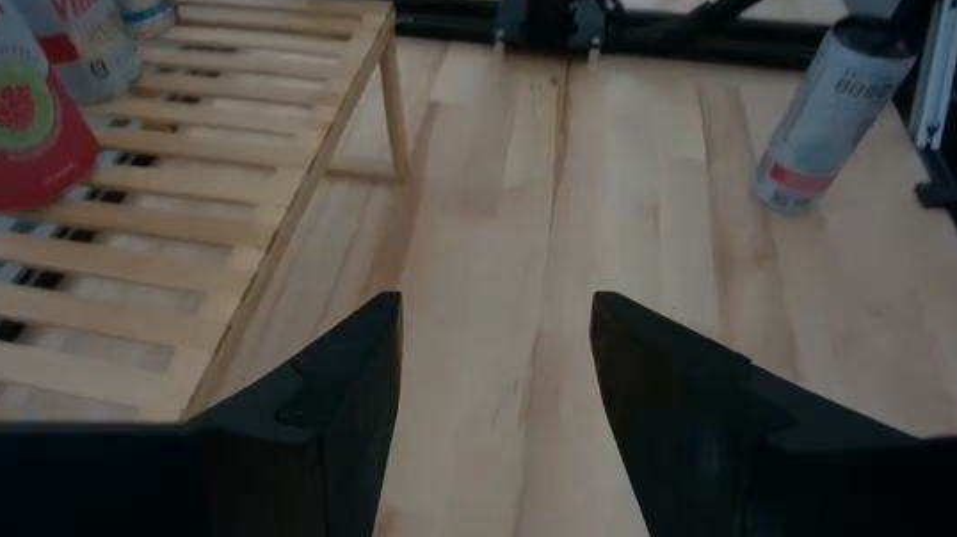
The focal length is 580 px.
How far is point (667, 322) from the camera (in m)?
0.09
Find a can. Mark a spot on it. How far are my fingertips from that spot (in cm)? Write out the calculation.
Where the fingertips would meet: pixel (501, 322), depth ≈ 11.0 cm
Can: pixel (861, 63), depth ≈ 38.1 cm
Ahead = object depth - fingertip depth = 38.1 - 11.0 = 27.1 cm
Right of the fingertips ≈ 26.6 cm
Down from the fingertips ≈ -12.5 cm
Total distance = sqrt(ahead^2 + right^2 + down^2) = sqrt(27.1^2 + 26.6^2 + (-12.5)^2) = 40.0 cm
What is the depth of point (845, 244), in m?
0.47
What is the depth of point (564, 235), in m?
0.48
